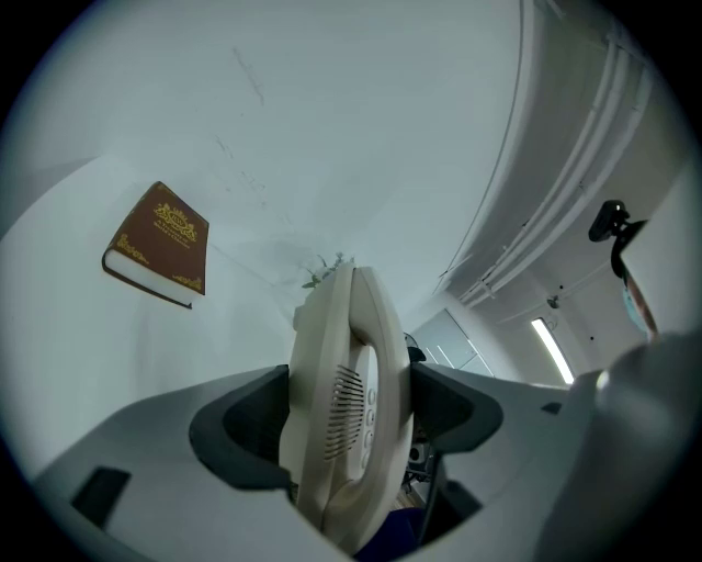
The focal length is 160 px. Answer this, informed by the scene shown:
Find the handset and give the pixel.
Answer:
[380, 363]

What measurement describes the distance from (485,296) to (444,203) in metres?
2.294

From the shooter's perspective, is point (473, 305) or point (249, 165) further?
point (473, 305)

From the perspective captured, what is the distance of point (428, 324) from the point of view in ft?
9.606

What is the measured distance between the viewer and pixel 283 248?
0.507 m

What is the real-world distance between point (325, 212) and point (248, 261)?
11.21 inches

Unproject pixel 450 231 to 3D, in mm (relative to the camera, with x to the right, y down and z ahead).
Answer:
(726, -372, 1065)

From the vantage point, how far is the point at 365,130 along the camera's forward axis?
331 millimetres

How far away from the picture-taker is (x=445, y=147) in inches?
18.40

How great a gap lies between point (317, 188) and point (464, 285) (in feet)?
11.365

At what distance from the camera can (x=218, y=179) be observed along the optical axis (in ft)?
0.869

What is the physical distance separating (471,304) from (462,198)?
8.595 ft

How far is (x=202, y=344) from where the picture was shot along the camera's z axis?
0.691 feet

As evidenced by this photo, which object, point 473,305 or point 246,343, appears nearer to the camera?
point 246,343

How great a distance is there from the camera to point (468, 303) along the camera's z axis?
8.987ft

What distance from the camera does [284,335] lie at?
49.2cm

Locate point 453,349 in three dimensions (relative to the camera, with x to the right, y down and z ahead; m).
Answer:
(1.905, 1.239, 2.637)

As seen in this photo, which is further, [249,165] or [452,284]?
[452,284]
